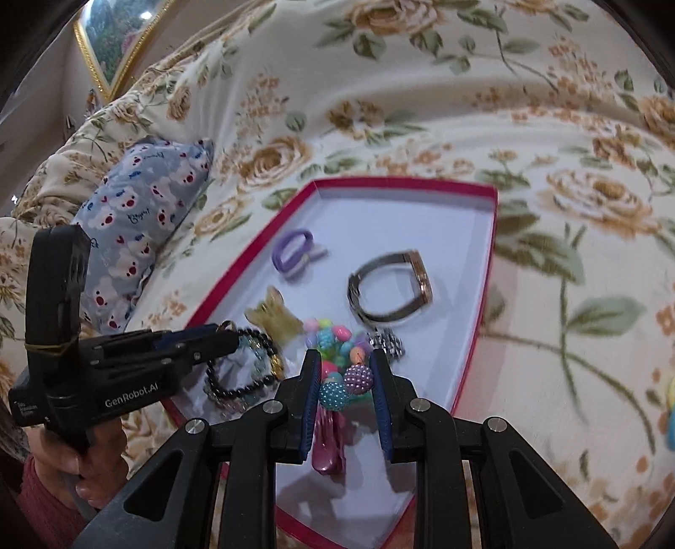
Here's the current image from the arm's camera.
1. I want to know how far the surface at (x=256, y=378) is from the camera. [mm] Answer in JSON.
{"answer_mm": 175}
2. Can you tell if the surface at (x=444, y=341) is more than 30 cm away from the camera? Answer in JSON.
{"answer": false}
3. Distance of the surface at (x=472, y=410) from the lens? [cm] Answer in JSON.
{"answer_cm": 11.6}
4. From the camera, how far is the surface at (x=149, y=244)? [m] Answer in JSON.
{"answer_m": 0.472}
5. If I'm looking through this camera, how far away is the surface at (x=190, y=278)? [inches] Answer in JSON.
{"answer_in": 14.2}
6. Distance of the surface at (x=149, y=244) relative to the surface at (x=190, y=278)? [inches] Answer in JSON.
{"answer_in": 9.8}
